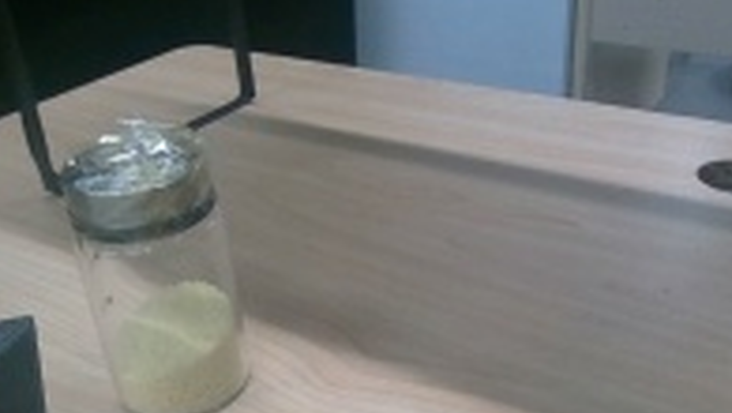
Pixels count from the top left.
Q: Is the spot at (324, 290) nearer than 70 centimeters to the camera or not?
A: yes
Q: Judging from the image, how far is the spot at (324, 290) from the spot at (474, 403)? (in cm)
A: 13.5 centimeters
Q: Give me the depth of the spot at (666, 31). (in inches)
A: 68.9 inches
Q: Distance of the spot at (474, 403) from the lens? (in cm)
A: 38.3 centimeters
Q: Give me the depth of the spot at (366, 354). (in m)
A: 0.425 meters
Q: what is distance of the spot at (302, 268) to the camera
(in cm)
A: 51.2 centimeters
